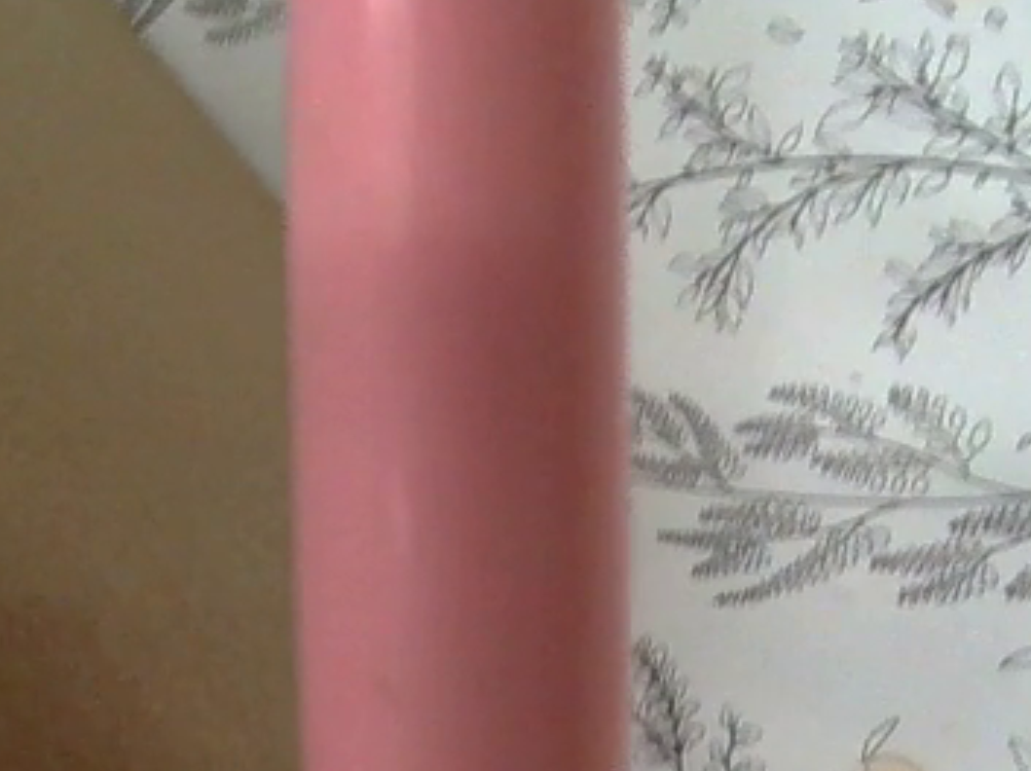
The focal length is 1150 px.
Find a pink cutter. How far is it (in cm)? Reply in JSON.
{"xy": [457, 7], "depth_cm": 4.6}
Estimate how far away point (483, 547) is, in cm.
4.7
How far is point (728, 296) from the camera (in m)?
0.190
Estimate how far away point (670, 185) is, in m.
0.194
